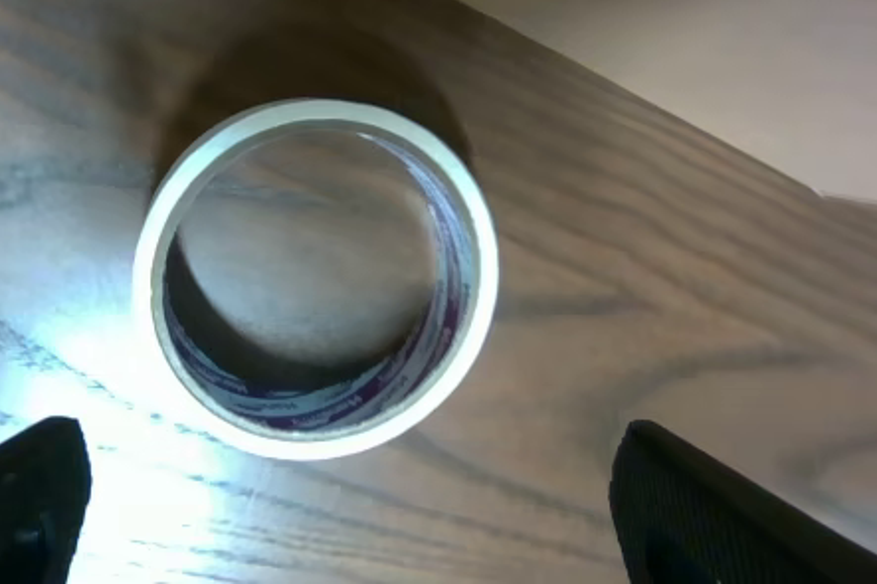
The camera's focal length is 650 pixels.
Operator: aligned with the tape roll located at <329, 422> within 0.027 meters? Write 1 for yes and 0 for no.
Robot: 0
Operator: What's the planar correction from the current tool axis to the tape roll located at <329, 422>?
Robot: left 0.003 meters, down 0.048 meters
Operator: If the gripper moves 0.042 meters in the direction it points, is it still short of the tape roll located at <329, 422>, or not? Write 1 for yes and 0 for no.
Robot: 1
